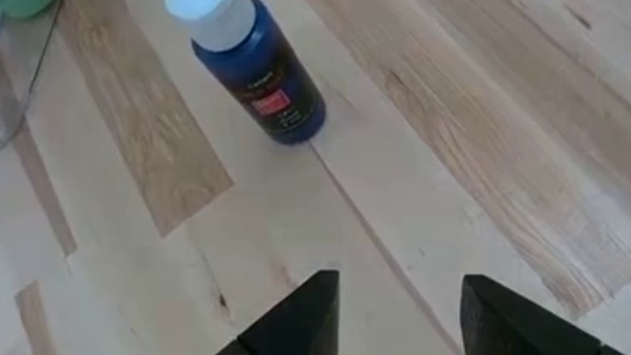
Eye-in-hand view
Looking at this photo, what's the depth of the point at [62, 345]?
approximately 11.2 in

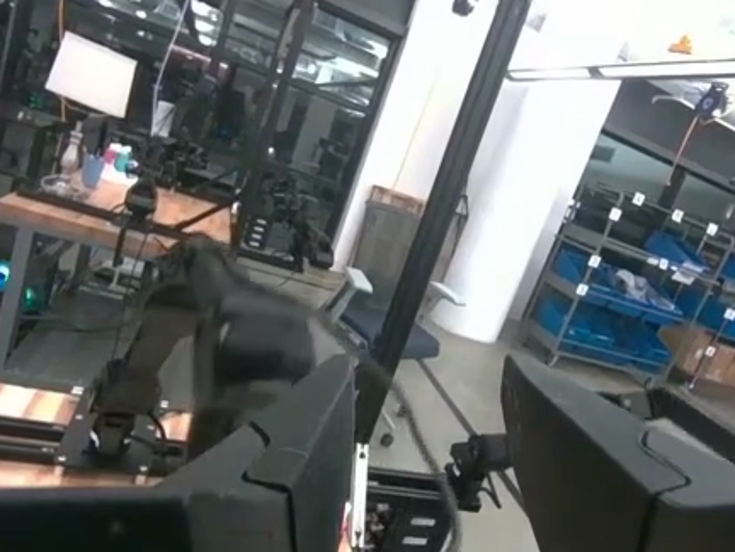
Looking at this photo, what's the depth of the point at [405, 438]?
approximately 109.3 in

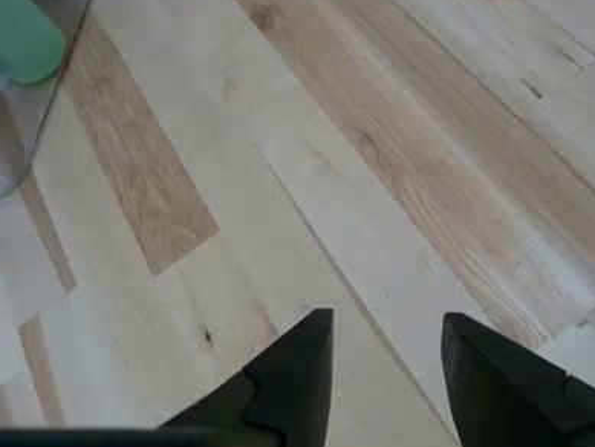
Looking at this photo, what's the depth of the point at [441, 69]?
approximately 11.0 in

